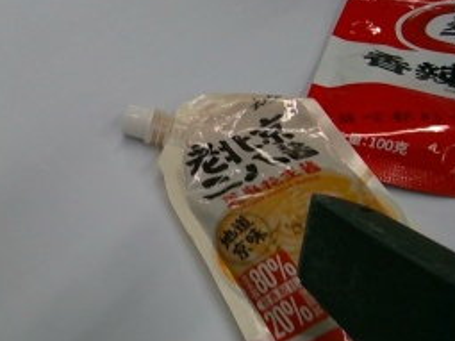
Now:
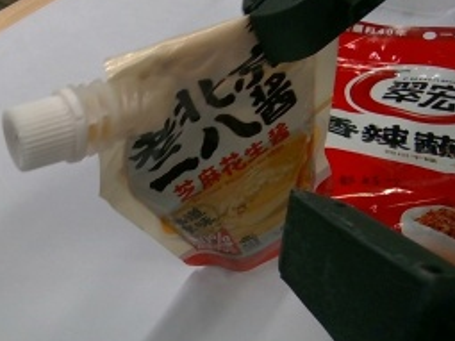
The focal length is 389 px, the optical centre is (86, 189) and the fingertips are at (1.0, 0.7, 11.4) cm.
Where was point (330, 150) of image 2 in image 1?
[381, 86]
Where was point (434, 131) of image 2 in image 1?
out of view
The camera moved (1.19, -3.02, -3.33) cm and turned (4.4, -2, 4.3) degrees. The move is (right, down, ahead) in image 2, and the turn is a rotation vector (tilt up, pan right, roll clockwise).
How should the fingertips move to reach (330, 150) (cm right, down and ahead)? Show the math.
Match in image 1: (381, 86)
Lens distortion: small
Corrected for the turn = (381, 86) rotated by (-4.4, 2, -4.3) degrees = (389, 93)
Disparity in x = 389 - 330 = 59 px
Pixels from centre = 389 - 86 = 303 px
Depth = (focal length · move right - pixels from centre · move ahead) / disparity = (389 · 1.19 - 303 · (-3.33)) / 59 = (462.91 - (-1008.99)) / 59 = 1471.9 / 59 = 24.9 cm
Right of the camera ≈ 15.8 cm
Down from the camera ≈ -2.5 cm
From the fingertips = (right, down, depth) - fingertips = (15.8, -2.5, 24.9) - (1.0, 0.7, 11.4) = (14.8, -3.2, 13.5) cm
Between the fingers? no
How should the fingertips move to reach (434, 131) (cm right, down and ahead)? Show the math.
Match in image 1: out of view, so can't triangulate
Depth by eye ≈ 25.3 cm
Right of the camera ≈ 22.9 cm
Down from the camera ≈ -3.8 cm
From the fingertips = (right, down, depth) - fingertips = (22.9, -3.8, 25.3) - (1.0, 0.7, 11.4) = (21.9, -4.5, 13.9) cm
Between the fingers? no
